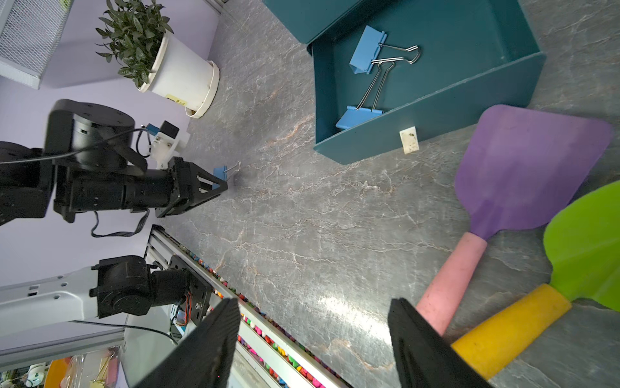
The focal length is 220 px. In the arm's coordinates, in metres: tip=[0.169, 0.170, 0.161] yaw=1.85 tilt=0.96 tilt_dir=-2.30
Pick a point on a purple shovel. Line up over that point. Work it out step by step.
Purple shovel: at (532, 152)
Spot straight below the gripper: (407, 285)
Gap right in the image ≈ 0.107 m
Gap up in the image ≈ 0.096 m
Image right, in the arm's axes = (cos(yaw), sin(yaw)) = (cos(1.85), sin(1.85)) = (-0.276, 0.961)
Image up, in the arm's axes = (-sin(yaw), cos(yaw)) = (-0.961, -0.276)
Move = gap right * image right + gap up * image up = 0.107 * (-0.276, 0.961) + 0.096 * (-0.961, -0.276) = (-0.122, 0.076) m
Target = tip + move = (0.169, 0.170) + (-0.122, 0.076) = (0.047, 0.246) m
Length of the move = sqrt((-0.122)^2 + 0.076^2) = 0.144 m
Lined up before the move (within 0.02 m)? 0.144 >= 0.02, so no
